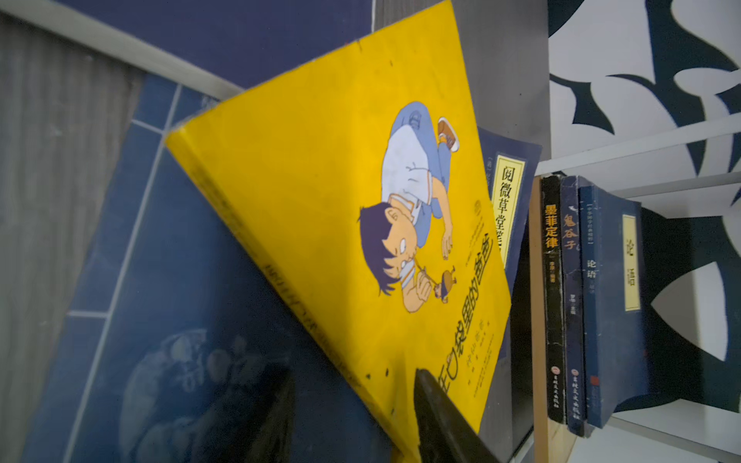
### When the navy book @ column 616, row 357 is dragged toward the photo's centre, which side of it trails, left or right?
right

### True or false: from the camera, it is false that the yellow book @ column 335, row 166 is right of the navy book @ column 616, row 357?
true

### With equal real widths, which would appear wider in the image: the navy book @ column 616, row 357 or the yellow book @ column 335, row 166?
the yellow book

